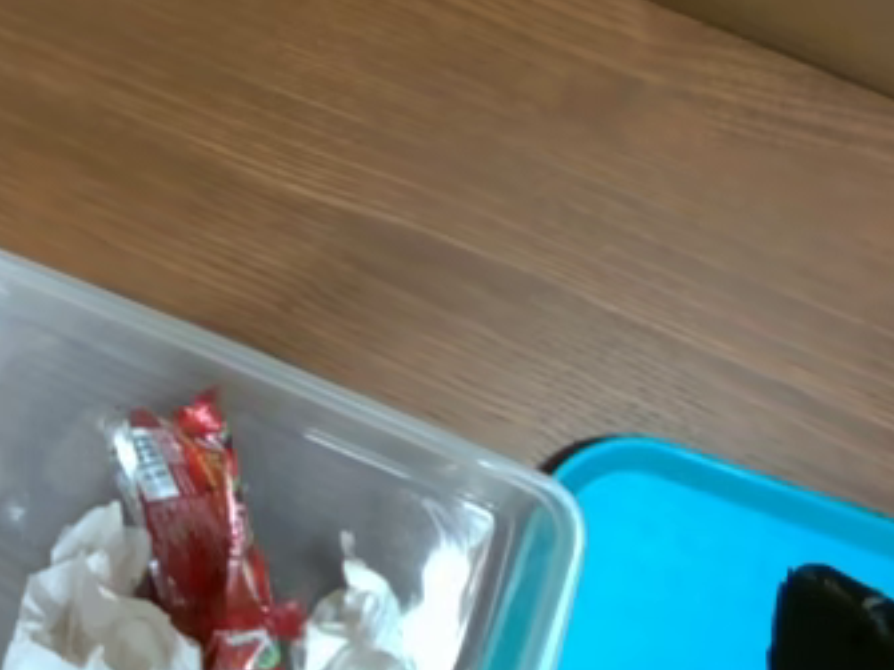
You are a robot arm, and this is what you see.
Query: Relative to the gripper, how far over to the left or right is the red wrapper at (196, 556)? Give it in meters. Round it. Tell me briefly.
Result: Maybe 0.07 m left.
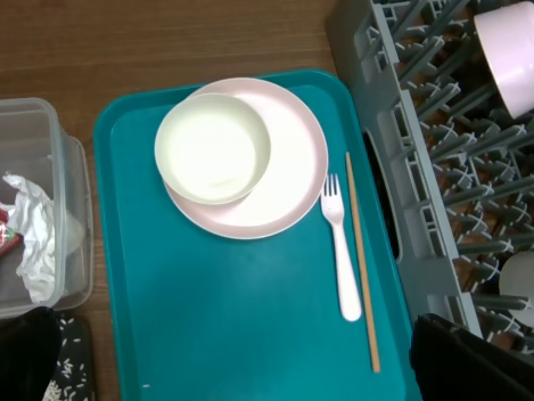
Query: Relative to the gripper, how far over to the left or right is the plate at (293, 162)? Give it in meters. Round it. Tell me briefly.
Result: Maybe 0.06 m right.
